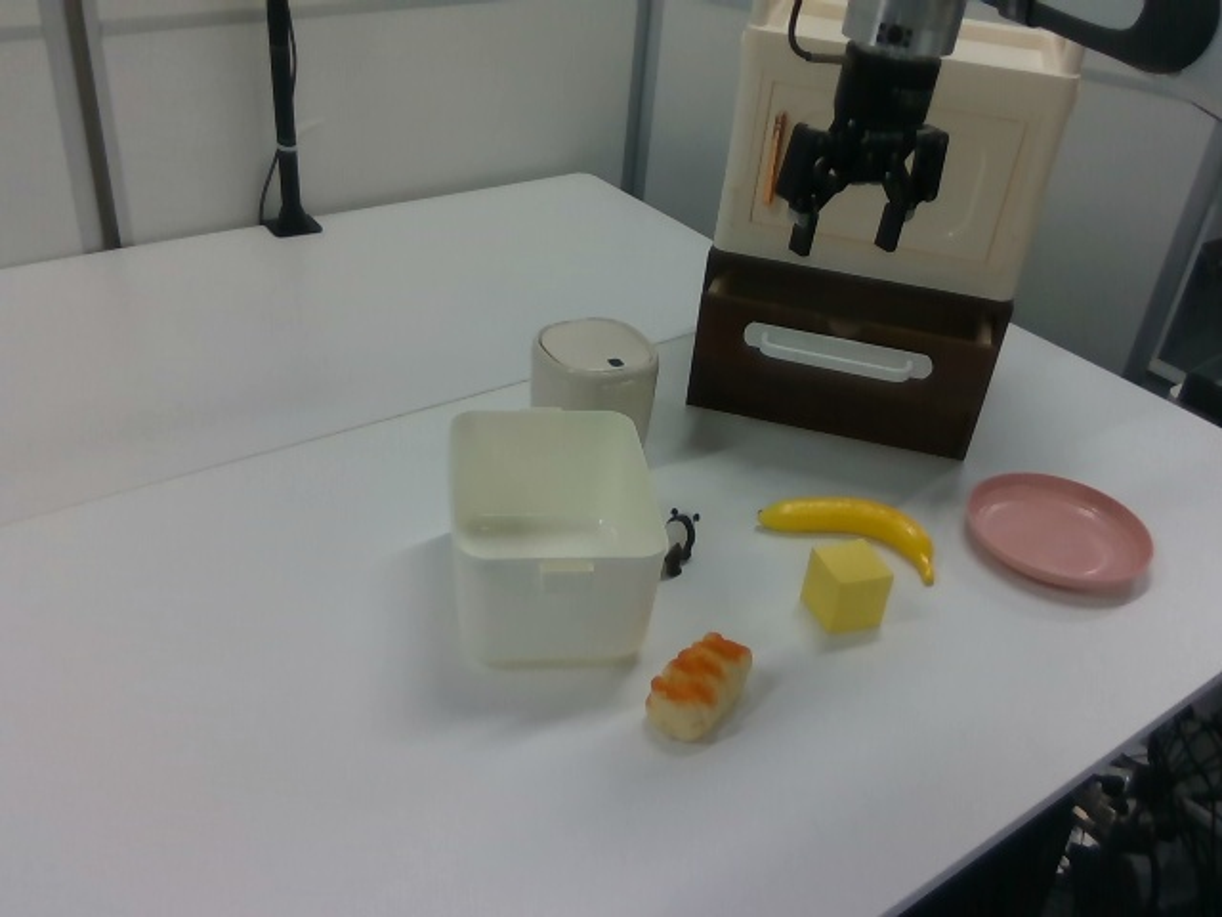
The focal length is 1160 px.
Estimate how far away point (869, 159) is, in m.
0.934
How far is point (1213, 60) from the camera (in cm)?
63.2
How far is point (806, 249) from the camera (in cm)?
96.6
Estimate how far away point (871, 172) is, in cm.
95.3
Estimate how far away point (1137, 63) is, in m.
0.653
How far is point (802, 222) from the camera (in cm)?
95.5
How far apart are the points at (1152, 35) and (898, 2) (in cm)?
25.7
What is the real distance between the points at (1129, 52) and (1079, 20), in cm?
3.5
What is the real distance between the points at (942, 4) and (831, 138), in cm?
12.5
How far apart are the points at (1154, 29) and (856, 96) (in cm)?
29.5
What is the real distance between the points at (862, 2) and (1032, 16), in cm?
21.5
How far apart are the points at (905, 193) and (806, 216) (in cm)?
9.5
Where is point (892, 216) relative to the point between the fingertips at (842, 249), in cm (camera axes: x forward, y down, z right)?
0.3, -2.8, 4.3
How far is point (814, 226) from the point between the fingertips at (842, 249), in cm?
5.3
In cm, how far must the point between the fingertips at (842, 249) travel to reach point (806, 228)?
5.5
